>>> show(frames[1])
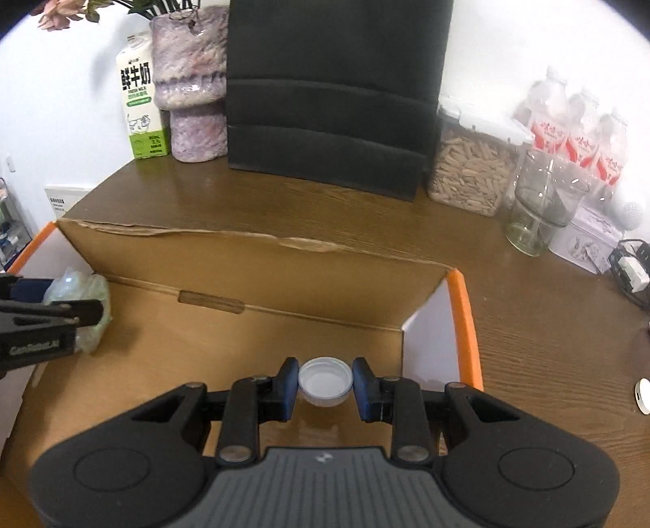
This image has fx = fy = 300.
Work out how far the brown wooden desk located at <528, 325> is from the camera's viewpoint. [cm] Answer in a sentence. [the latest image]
The camera sees the brown wooden desk located at <528, 325> at a depth of 23.2 centimeters.
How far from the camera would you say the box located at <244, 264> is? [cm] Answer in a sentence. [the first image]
From where the picture was taken, the box located at <244, 264> is about 19.1 centimeters away.
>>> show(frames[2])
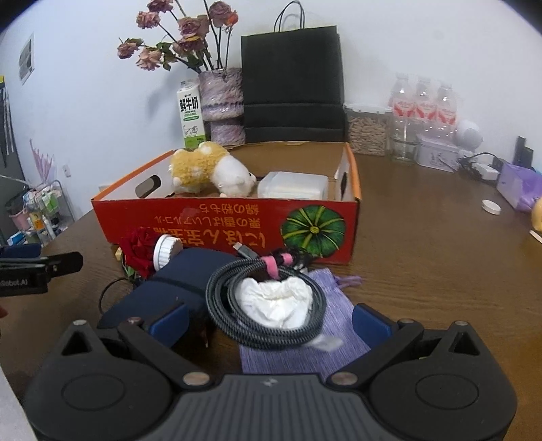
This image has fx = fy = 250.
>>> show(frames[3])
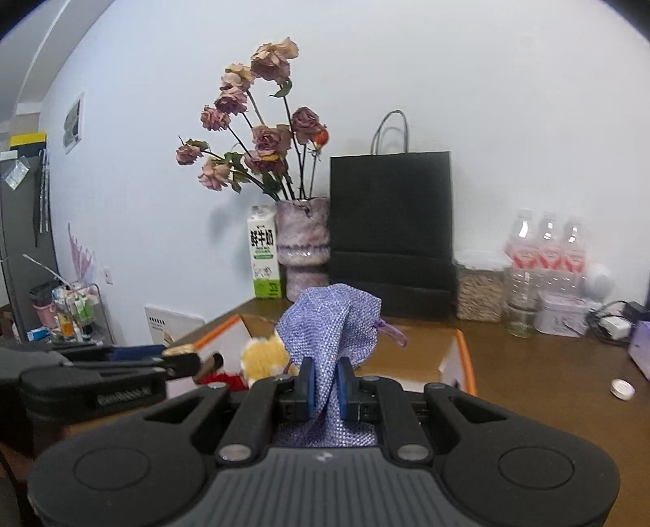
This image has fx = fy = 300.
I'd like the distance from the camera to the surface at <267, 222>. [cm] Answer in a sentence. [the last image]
From the lens, the surface at <267, 222> is about 71.1 centimeters away.
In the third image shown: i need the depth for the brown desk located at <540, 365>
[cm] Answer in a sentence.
Measured from the camera, the brown desk located at <540, 365> is 38.0 centimeters away.
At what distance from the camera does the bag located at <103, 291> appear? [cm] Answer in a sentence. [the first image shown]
The bag located at <103, 291> lies at roughly 19.1 centimeters from the camera.
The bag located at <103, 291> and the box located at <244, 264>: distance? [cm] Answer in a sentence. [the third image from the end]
The segment joining the bag located at <103, 291> and the box located at <244, 264> has a length of 12.3 centimeters.
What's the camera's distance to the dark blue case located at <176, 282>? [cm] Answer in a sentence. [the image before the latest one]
The depth at the dark blue case located at <176, 282> is 18.6 centimeters.
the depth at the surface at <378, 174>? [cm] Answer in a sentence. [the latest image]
The surface at <378, 174> has a depth from the camera of 55.8 centimeters.
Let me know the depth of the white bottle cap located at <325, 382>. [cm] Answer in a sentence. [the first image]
Relative to the camera, the white bottle cap located at <325, 382> sits at a depth of 13.0 centimeters.
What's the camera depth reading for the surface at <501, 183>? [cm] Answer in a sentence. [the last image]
The depth at the surface at <501, 183> is 54.2 centimeters.
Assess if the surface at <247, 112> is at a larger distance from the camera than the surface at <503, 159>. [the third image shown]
Yes
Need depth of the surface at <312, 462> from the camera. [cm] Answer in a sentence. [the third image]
Seen from the camera, the surface at <312, 462> lies at a depth of 5.3 centimeters.
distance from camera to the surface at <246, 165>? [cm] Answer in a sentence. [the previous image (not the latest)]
The surface at <246, 165> is at a depth of 44.3 centimeters.
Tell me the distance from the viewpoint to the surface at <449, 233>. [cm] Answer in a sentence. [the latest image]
The estimated depth of the surface at <449, 233> from the camera is 51.9 centimeters.
